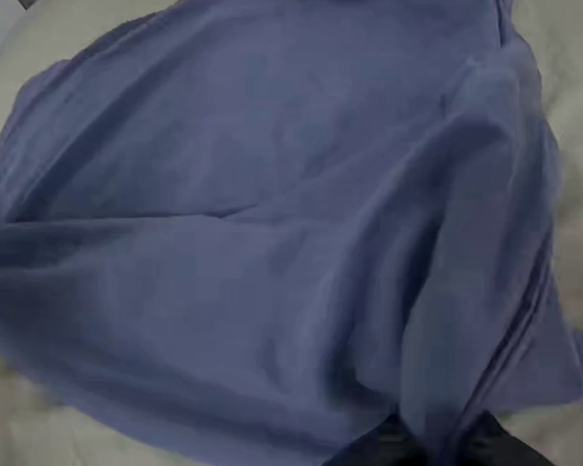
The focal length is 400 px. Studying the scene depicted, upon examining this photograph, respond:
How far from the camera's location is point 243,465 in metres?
0.156

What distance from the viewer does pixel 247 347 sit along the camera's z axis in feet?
0.562

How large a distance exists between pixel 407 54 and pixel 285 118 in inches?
2.82

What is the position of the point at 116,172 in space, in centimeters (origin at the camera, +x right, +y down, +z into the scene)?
(-11.9, -3.8, 26.0)

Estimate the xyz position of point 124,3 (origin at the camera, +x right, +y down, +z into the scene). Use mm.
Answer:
(-252, -295, 481)

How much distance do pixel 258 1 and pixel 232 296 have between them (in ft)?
0.702

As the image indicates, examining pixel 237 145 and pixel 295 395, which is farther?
pixel 237 145

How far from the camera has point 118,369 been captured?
0.199m

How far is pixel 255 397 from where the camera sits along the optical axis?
16.3cm

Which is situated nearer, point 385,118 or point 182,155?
point 385,118

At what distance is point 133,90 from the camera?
281mm

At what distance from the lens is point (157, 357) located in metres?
0.190

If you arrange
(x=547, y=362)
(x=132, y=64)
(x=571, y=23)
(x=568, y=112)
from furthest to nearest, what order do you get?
(x=132, y=64), (x=571, y=23), (x=568, y=112), (x=547, y=362)

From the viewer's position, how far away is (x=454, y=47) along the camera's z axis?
17.6 cm

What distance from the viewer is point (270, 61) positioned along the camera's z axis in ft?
0.769

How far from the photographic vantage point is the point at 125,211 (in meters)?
0.244

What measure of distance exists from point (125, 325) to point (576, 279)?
0.212 meters

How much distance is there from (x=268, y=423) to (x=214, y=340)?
4.3 cm

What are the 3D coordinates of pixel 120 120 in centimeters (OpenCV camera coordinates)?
(-12.8, -7.6, 27.6)

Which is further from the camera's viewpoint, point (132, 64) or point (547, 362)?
point (132, 64)

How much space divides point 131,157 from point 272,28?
12.1 cm

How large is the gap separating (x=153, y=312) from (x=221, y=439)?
69 millimetres

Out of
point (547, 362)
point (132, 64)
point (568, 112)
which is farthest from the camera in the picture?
point (132, 64)
